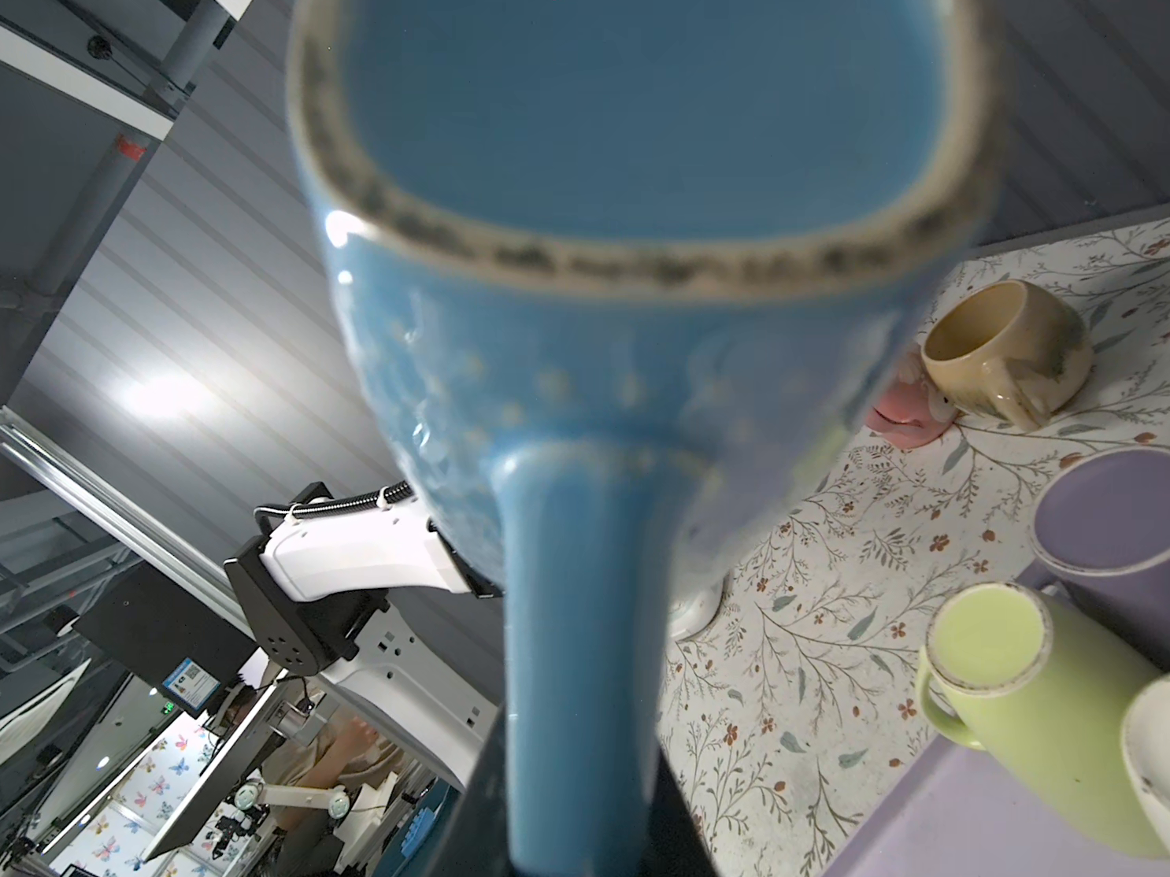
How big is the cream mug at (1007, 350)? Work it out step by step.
Actual size ≈ 11.4 cm
Endpoints: (960, 303), (1061, 404)
Size in pixels = √((1061 − 960)² + (404 − 303)²) = 143 px
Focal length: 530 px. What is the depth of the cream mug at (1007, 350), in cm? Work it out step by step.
Distance = focal length × actual size / size in pixels = 530 × 11.4 / 143 = 42.3 cm
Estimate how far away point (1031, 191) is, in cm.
58.8
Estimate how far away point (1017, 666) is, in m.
0.232
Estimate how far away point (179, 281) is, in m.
0.745
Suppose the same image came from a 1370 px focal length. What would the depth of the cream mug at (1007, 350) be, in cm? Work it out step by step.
Distance = focal length × actual size / size in pixels = 1370 × 11.4 / 143 = 109.2 cm
